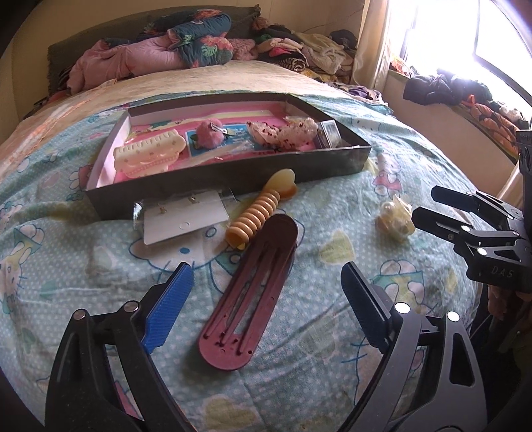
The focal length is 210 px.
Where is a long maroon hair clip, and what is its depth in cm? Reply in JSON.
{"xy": [252, 292], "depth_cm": 11.9}
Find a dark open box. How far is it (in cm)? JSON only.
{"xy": [232, 172], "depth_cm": 16.1}
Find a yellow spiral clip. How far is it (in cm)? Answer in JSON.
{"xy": [255, 213], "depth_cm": 15.0}
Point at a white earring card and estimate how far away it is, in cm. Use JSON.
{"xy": [183, 219], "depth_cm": 13.8}
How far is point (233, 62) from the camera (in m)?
1.099
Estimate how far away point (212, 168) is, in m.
0.151
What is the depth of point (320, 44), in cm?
132.0
